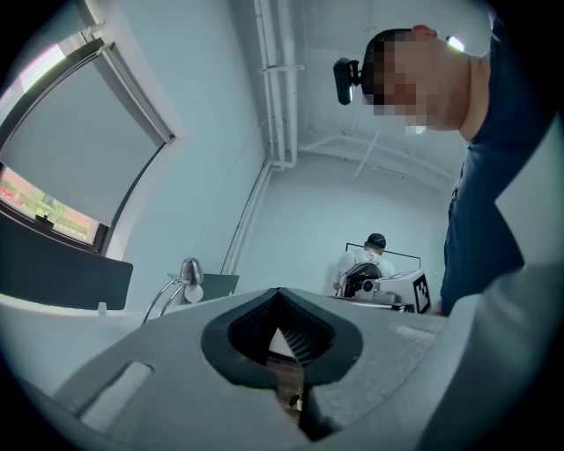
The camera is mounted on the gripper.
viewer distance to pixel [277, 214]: 1.9 m
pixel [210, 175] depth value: 0.9 m
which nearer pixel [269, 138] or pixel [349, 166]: pixel [269, 138]
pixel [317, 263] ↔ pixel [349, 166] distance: 1.9 m
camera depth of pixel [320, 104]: 1.6 m
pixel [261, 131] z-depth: 1.6 m
